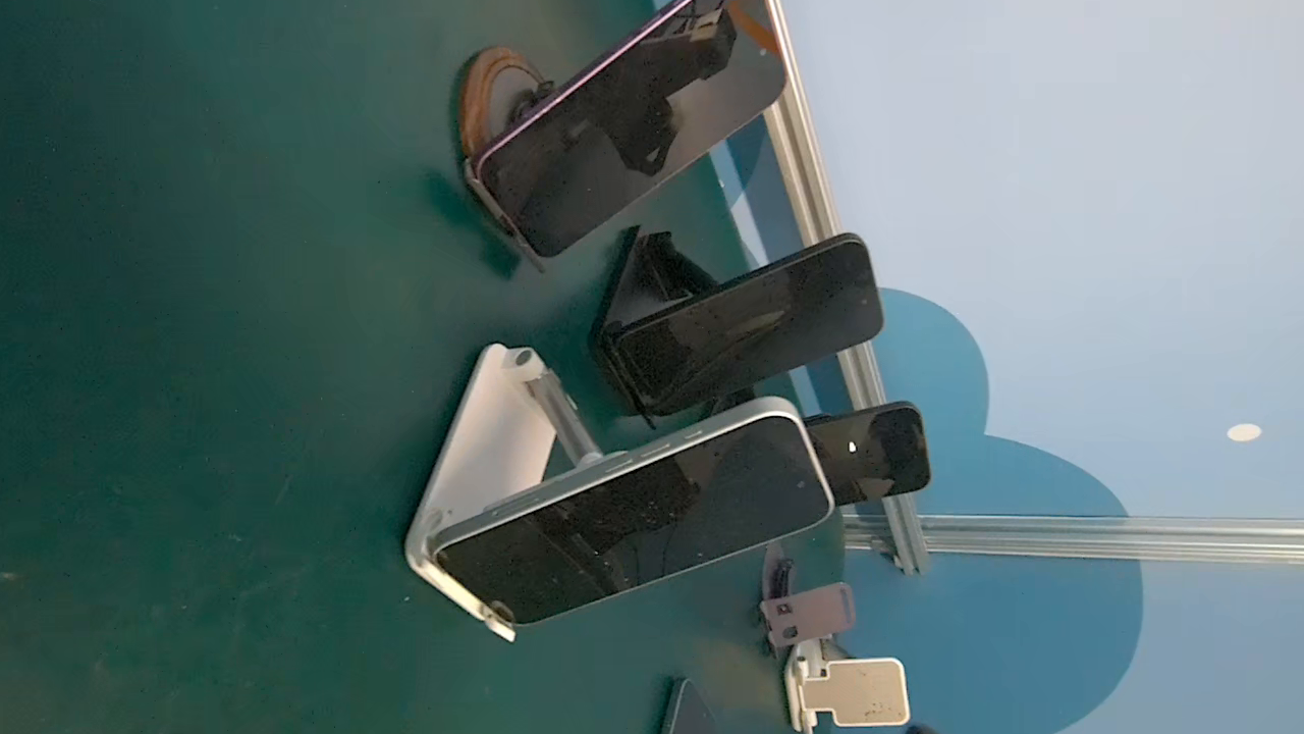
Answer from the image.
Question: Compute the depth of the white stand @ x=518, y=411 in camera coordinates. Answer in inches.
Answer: 12.8 inches

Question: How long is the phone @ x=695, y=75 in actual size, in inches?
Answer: 5.7 inches

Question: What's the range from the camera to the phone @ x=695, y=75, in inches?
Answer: 11.7 inches

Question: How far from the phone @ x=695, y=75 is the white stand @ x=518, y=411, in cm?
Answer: 16.2 centimeters

